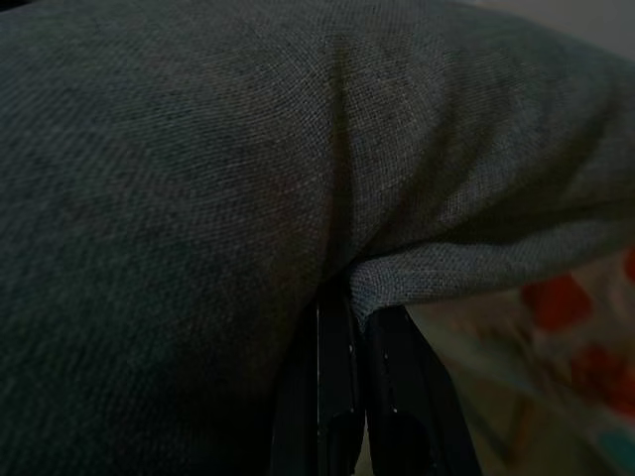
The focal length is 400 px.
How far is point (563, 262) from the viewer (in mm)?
117

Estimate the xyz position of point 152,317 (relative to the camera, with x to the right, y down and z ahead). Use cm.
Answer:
(-2.2, 1.1, 5.4)

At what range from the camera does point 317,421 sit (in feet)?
0.206

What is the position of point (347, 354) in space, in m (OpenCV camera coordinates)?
(0.005, 0.022, 0.071)

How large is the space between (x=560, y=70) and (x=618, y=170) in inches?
1.42

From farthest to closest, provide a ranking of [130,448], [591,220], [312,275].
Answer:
[591,220] → [312,275] → [130,448]

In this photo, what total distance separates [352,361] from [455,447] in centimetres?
2.0

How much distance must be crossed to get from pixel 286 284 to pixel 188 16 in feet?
0.172

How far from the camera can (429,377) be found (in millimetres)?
70

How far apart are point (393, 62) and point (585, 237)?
0.084 metres

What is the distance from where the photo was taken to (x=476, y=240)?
0.105 metres

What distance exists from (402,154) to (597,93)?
7.8 cm

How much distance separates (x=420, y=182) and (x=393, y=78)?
2.3cm

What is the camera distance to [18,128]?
5.7cm

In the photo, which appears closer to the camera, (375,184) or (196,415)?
(196,415)

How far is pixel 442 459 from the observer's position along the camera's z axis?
6.0 centimetres

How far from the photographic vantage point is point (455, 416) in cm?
6.5

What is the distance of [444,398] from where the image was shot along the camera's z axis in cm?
6.7

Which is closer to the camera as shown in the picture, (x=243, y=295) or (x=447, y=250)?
(x=243, y=295)

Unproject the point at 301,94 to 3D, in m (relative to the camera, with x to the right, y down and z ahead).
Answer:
(-0.003, -0.025, 0.073)

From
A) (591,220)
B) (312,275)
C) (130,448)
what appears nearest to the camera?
(130,448)

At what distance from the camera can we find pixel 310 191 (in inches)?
2.82
